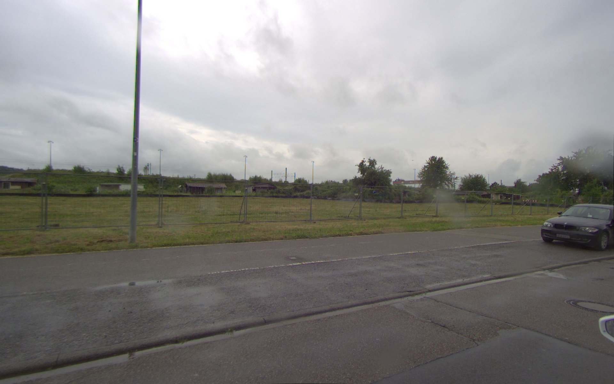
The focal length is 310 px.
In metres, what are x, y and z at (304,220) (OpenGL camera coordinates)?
(-0.23, -1.11, -14.12)

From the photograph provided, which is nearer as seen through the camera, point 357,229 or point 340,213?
point 357,229

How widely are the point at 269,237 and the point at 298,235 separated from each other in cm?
95

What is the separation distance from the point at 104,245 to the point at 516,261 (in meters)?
9.68

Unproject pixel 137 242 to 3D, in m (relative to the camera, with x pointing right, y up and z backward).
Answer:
(-4.33, -1.17, -7.94)

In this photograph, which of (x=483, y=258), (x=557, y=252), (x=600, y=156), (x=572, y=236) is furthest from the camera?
(x=600, y=156)

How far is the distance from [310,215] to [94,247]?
1028 cm

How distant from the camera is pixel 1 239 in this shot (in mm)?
7509

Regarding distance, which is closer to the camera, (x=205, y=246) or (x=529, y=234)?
(x=205, y=246)

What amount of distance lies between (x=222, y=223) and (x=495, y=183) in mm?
83724

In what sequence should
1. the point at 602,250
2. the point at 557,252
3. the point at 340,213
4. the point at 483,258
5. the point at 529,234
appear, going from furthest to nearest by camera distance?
the point at 340,213, the point at 529,234, the point at 602,250, the point at 557,252, the point at 483,258

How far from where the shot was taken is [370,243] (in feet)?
29.5

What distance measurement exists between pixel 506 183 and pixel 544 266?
272 ft

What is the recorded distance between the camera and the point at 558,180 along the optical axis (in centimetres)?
6853

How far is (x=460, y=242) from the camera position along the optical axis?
31.6 feet

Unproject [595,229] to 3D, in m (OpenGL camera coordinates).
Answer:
(9.27, -1.11, -10.20)

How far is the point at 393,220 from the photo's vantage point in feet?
49.7

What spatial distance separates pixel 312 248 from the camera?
8.02m

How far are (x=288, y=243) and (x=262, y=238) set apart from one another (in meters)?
1.06

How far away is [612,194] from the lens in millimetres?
48389

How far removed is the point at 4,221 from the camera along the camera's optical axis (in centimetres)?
1159

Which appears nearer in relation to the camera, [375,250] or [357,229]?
[375,250]

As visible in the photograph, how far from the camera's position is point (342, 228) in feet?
38.0
